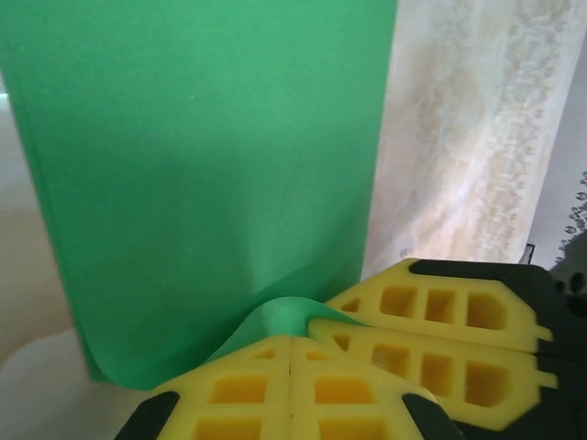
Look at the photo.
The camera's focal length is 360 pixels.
1. From the camera, how far is the sheet at [211, 182]?
The sheet at [211, 182] lies at roughly 7.9 centimeters from the camera.
2. How far back from the lens is the surface at [409, 409]?
Relative to the camera, the surface at [409, 409] sits at a depth of 6.0 centimeters.
3. Find the depth of the surface at [471, 426].
The distance from the camera to the surface at [471, 426] is 7.0 centimeters.
4. I'm wondering how far the sheet at [211, 182] is from the surface at [60, 157].
The vector from the surface at [60, 157] to the sheet at [211, 182] has a length of 3.0 centimeters.
5. Depth to the surface at [60, 157], please.
The camera depth at the surface at [60, 157] is 5.6 centimeters.
6. Which is nearer to us in this shot, the surface at [437, 110] or the surface at [238, 355]?
Between the surface at [437, 110] and the surface at [238, 355], the one closer to the camera is the surface at [238, 355].
7. At what distance from the camera does the surface at [44, 133] appear?
Along the camera's viewing axis, the surface at [44, 133] is 5.3 centimeters out.
8. Looking at this photo, what's the depth of the surface at [189, 377]?
The range from the camera to the surface at [189, 377] is 7.0 centimeters.
